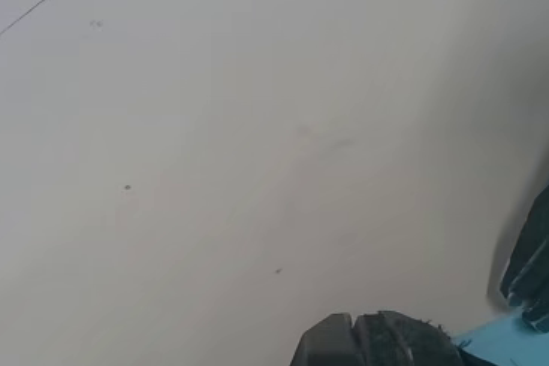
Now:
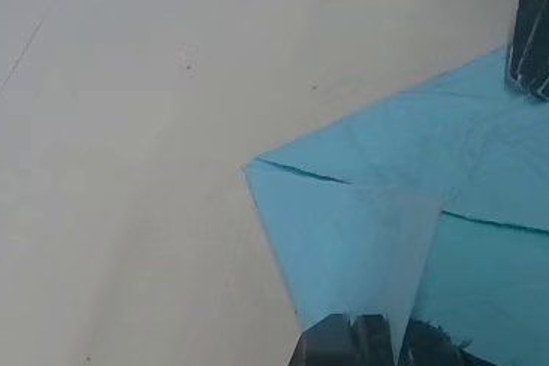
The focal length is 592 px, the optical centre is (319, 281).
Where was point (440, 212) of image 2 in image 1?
out of view
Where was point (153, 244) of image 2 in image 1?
out of view
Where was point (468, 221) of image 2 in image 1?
out of view
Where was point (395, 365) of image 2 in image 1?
on the gripper
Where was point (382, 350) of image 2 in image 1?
on the gripper
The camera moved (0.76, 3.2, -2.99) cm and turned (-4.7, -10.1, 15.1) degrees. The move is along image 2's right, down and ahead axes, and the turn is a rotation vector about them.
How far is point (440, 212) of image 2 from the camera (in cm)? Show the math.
Match in image 1: out of view, so can't triangulate
Depth ≈ 10.7 cm
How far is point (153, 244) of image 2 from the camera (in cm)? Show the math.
Match in image 1: out of view, so can't triangulate
Depth ≈ 13.9 cm
